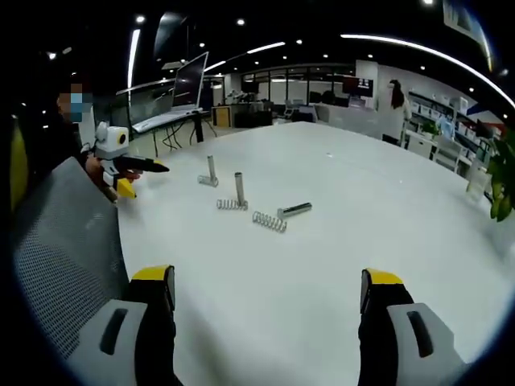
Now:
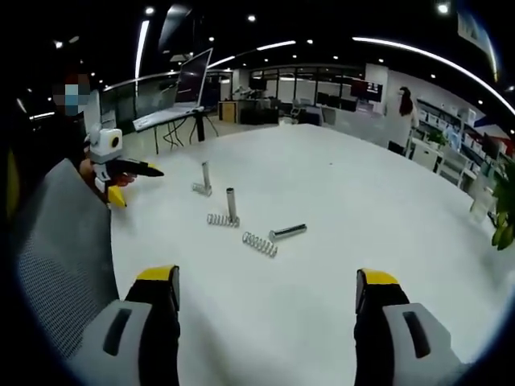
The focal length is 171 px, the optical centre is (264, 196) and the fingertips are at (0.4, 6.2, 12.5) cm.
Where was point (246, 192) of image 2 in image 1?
[252, 181]
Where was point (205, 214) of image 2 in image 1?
[214, 201]
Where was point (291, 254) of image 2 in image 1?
[299, 231]
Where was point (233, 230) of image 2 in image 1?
[243, 212]
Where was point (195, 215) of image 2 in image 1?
[203, 203]
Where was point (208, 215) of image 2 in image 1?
[217, 201]
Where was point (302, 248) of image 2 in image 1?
[309, 223]
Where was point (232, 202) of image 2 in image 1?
[241, 186]
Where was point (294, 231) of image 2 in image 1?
[301, 209]
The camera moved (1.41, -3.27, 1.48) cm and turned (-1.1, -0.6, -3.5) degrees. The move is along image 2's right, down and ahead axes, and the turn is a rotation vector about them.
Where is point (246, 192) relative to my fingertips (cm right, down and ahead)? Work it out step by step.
Same point in image 1: (252, 181)
Lens distortion: small
Without the rotation = (252, 181) rotated by (1.1, 0.6, 3.5) degrees = (255, 177)
Shift in y = 177 - 192 = -15 px
Pixels from centre = 177 - 196 = -19 px
Depth = (focal length × move down - pixels from centre × move ahead) / shift = (171 × (-3.27) - (-19) × 1.48) / (-15) = (-559.17 - (-28.12)) / (-15) = -531.05 / (-15) = 35.4 cm
Right of the camera = (x - centre x) × depth / focal length = (246 - 264) × 35.4 / 171 = -3.7 cm
Down from the camera = (y - centre y) × depth / focal length = (192 - 196) × 35.4 / 171 = -0.8 cm
From the fingertips = (right, down, depth) - fingertips = (-3.7, -0.8, 35.4) - (0.4, 6.2, 12.5) = (-4.1, -7.0, 22.9) cm
Would the fingertips close on that exact spot? no
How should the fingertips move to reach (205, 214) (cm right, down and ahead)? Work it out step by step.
Same point in image 1: (214, 201)
Lens distortion: small
Without the rotation = (214, 201) rotated by (1.1, 0.6, 3.5) degrees = (216, 195)
Shift in y = 195 - 214 = -19 px
Pixels from centre = 195 - 196 = -1 px
Depth = (focal length × move down - pixels from centre × move ahead) / shift = (171 × (-3.27) - (-1) × 1.48) / (-19) = (-559.17 - (-1.48)) / (-19) = -557.69 / (-19) = 29.4 cm
Right of the camera ≈ -10.7 cm
Down from the camera ≈ 3.2 cm
From the fingertips = (right, down, depth) - fingertips = (-10.7, 3.2, 29.4) - (0.4, 6.2, 12.5) = (-11.1, -3.0, 16.9) cm
Would the fingertips close on that exact spot? no
